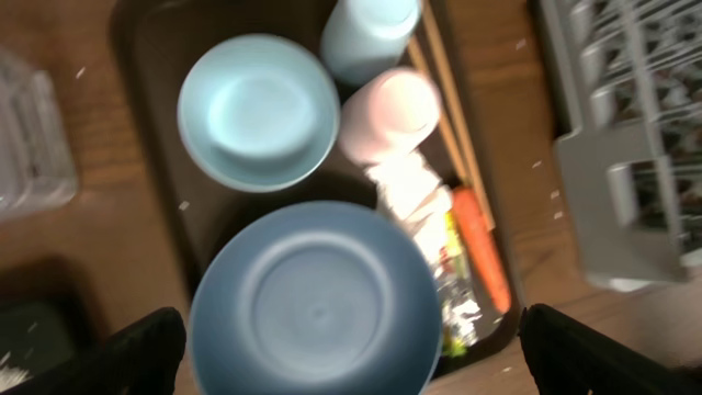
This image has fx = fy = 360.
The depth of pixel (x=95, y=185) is 29.7 cm.
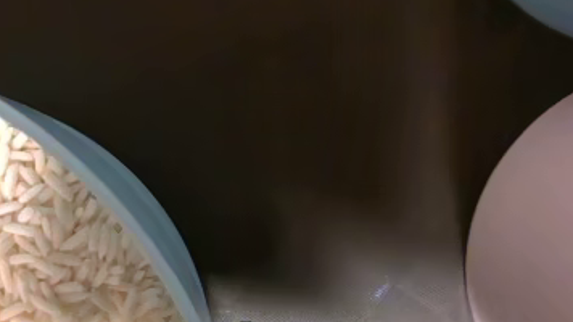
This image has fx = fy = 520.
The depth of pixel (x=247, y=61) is 10.3 cm.
